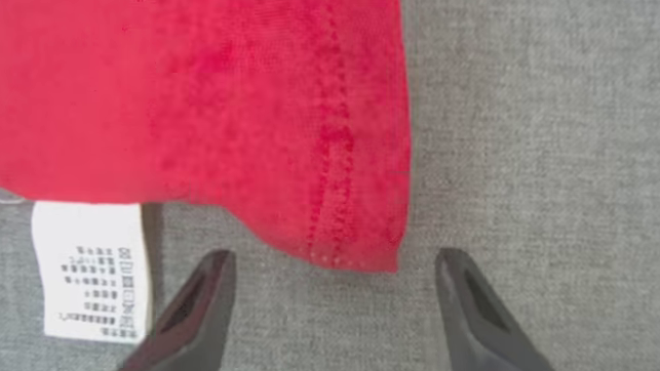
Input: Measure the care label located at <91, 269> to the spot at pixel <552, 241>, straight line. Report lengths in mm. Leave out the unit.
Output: 100
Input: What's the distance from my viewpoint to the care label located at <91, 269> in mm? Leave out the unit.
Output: 112
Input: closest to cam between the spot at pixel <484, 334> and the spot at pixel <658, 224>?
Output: spot at pixel <484, 334>
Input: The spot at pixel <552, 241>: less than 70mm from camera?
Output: No
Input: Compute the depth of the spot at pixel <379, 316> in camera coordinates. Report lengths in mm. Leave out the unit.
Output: 108
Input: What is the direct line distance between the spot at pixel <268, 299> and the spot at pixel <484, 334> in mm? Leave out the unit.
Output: 50
